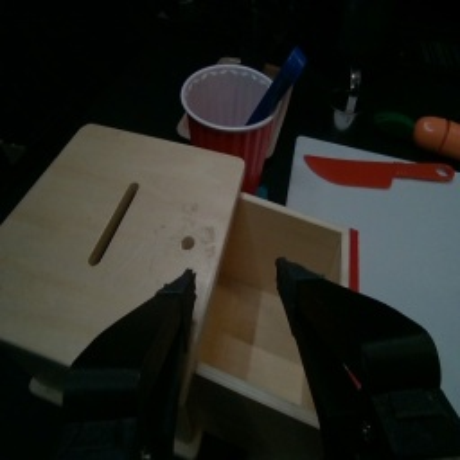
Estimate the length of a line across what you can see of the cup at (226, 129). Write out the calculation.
True span ≈ 7.4 cm
Edge pixels: (189, 129), (272, 129)
Span in the image = 272 - 189 = 83 px
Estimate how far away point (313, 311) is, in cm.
10.2
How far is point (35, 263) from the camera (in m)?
0.160
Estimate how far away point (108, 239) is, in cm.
17.5
